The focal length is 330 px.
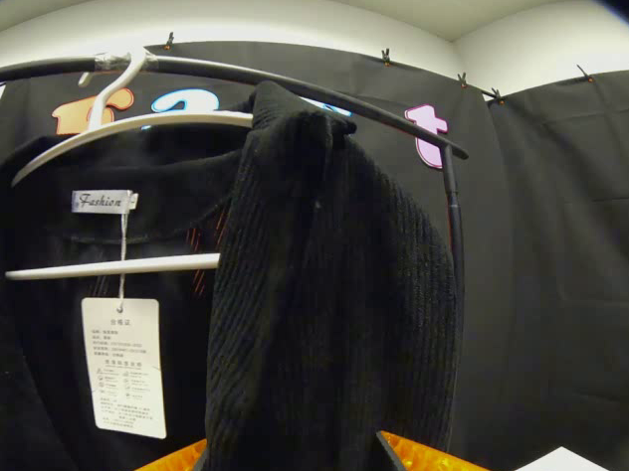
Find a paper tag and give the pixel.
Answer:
(124, 367)

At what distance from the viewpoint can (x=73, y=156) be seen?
162 mm

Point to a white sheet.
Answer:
(569, 468)

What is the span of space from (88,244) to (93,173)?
0.173 ft

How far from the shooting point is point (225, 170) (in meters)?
0.16

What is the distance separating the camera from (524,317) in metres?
1.04

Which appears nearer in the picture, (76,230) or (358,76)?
(76,230)

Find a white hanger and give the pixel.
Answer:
(116, 125)

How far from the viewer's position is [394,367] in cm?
12.6

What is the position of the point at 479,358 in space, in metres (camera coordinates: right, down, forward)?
(0.653, 0.500, 1.017)

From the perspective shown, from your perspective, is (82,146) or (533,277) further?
(533,277)

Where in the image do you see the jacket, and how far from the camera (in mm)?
(325, 324), 119 mm

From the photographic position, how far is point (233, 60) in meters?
0.97

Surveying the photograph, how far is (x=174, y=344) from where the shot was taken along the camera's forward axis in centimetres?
14.8

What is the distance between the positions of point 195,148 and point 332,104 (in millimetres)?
185

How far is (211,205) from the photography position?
15.8 cm

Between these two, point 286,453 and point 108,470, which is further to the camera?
point 108,470

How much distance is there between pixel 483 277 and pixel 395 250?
112.8 cm

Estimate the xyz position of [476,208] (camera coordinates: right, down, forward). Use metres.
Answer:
(0.626, -0.146, 1.118)

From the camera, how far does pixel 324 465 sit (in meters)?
0.11

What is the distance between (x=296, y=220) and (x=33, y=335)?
0.19 m
